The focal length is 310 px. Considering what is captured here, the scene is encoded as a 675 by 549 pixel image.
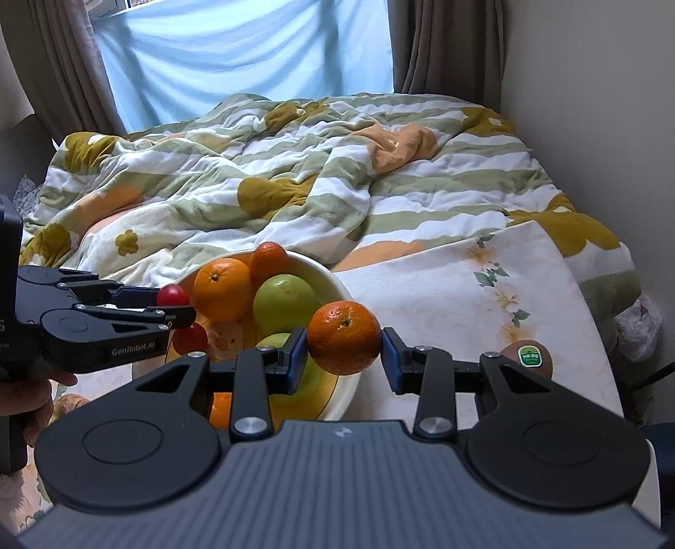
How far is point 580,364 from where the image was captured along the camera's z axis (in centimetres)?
20.5

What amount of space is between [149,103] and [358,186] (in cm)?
124.3

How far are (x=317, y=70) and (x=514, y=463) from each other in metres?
1.450

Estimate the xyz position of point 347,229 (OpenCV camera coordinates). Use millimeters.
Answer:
(11, -52, 560)

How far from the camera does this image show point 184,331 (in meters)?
0.238

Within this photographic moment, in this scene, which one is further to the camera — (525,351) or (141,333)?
(525,351)

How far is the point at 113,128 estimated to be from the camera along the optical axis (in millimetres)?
1071

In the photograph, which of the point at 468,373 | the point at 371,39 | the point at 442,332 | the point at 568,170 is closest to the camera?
the point at 468,373

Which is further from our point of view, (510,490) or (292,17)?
(292,17)

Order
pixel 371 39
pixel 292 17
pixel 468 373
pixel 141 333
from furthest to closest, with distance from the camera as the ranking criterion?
pixel 371 39 → pixel 292 17 → pixel 141 333 → pixel 468 373

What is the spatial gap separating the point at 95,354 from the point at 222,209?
0.569 meters

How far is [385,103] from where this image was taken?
3.272ft

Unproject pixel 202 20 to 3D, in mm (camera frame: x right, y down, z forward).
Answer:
(-587, -1009, 945)

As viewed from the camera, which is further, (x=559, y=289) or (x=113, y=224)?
(x=113, y=224)

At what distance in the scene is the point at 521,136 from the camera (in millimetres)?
970

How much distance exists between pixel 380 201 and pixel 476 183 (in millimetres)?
230

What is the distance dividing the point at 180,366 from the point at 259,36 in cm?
140.2

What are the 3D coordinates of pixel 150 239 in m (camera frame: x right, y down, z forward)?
(-0.433, -0.046, 0.619)

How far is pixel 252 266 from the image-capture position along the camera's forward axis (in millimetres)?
260

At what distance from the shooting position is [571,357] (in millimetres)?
213

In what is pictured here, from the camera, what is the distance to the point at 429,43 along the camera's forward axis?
38.41 inches

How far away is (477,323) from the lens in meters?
0.255

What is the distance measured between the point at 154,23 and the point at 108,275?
1145 millimetres
